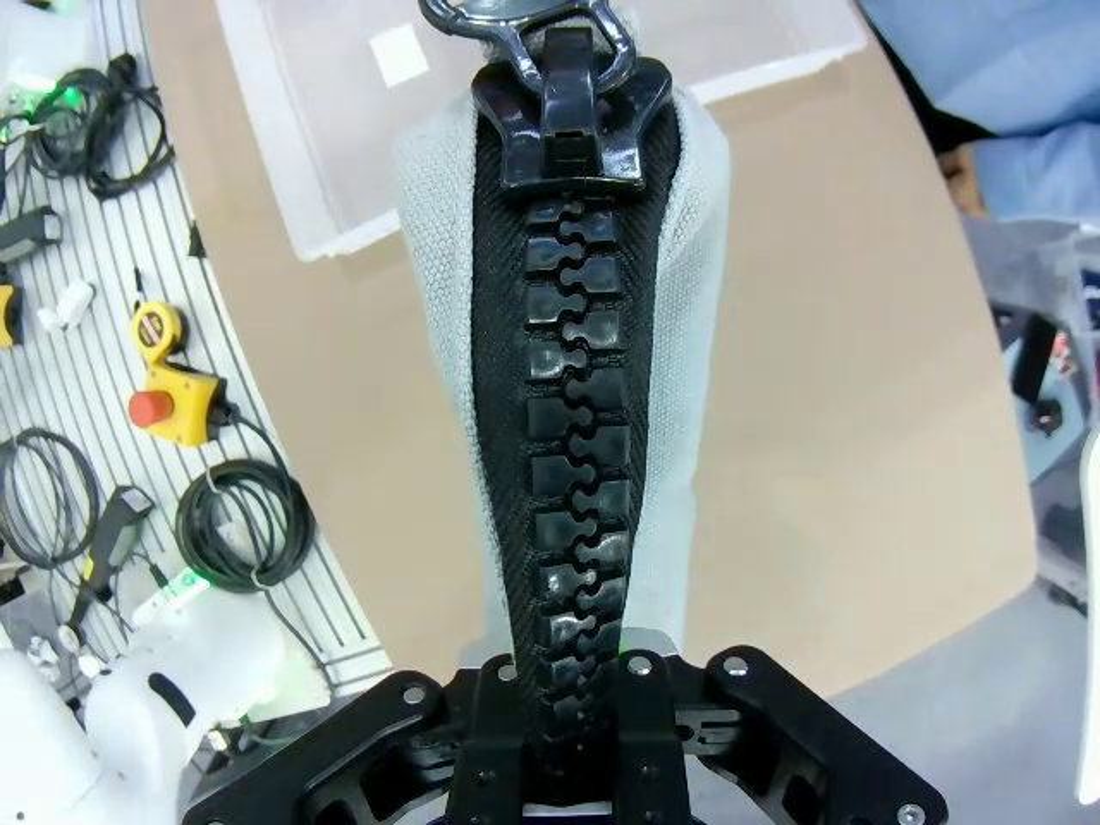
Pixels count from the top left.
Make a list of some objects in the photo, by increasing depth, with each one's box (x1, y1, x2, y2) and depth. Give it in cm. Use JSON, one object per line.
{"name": "clear plastic bin", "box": [218, 0, 866, 260], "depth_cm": 43.7}
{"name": "coiled black cable", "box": [26, 55, 174, 199], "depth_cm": 56.2}
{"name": "coiled black cable", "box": [175, 418, 315, 593], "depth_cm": 62.3}
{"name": "coiled black cable", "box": [0, 428, 100, 571], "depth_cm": 65.3}
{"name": "clear plastic tray", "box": [966, 220, 1100, 428], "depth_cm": 126.5}
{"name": "clear plastic bin", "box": [968, 222, 1100, 612], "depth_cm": 126.7}

